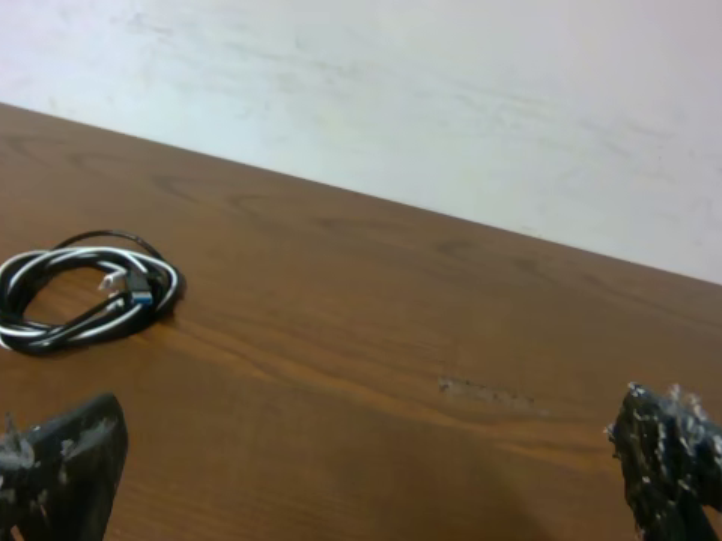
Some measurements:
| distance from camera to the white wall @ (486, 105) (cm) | 54.6 |
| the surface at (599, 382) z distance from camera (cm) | 38.9 |
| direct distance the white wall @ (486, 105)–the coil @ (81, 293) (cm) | 44.4 |
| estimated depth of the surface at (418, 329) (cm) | 40.5 |
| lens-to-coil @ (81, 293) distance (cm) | 37.0 |
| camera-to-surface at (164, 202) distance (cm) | 51.7 |
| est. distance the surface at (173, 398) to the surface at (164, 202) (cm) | 27.9 |
